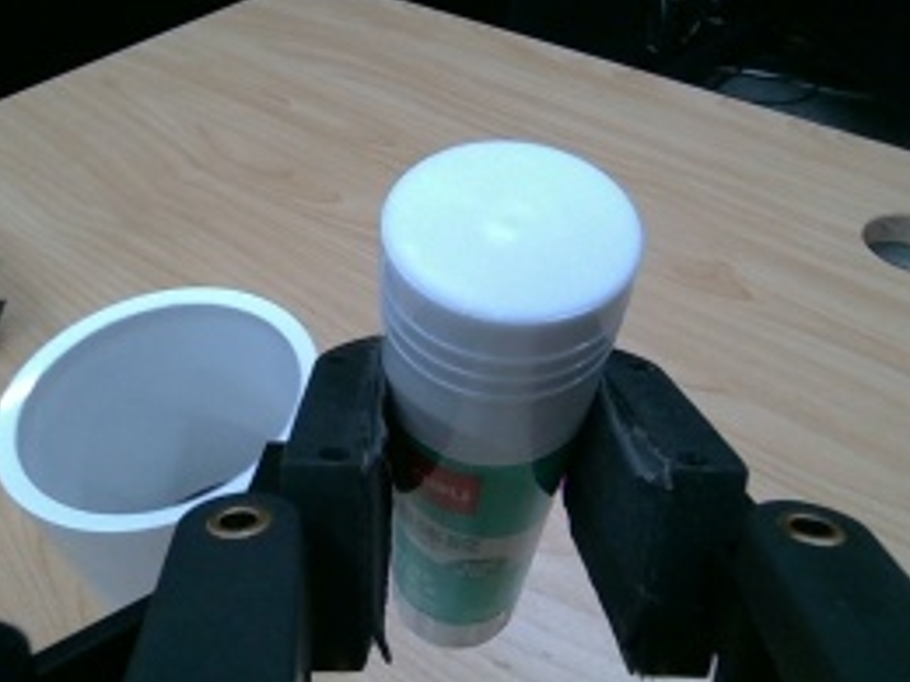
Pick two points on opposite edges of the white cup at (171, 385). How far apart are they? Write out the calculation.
Real size ≈ 8.5 cm
Endpoints: (42, 523), (253, 298)
Size in the image = √((253 − 42)² + (523 − 298)²) = 308 px
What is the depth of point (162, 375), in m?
0.241
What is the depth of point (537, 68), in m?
0.533
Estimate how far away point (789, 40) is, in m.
1.902
